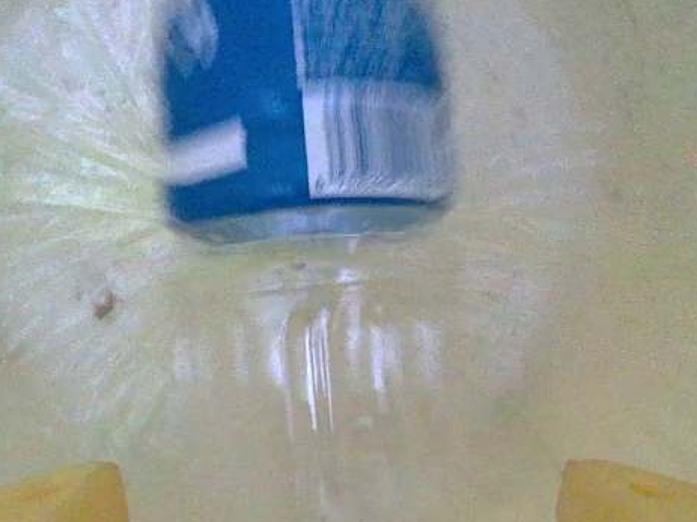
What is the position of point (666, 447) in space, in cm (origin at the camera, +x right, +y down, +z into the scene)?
(11.9, 7.0, 22.0)

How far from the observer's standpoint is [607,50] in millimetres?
196

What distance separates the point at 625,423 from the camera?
0.218 m

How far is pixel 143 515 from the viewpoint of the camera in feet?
0.701

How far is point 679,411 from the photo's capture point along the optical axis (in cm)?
21.9

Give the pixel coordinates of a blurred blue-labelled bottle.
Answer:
(300, 131)

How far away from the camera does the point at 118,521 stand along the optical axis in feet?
0.293

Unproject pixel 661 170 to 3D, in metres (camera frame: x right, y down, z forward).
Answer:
(0.107, -0.031, 0.202)

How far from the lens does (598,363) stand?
214 millimetres

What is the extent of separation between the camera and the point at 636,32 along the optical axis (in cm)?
19.4

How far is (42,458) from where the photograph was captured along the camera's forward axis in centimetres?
21.5

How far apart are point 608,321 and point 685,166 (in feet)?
0.193
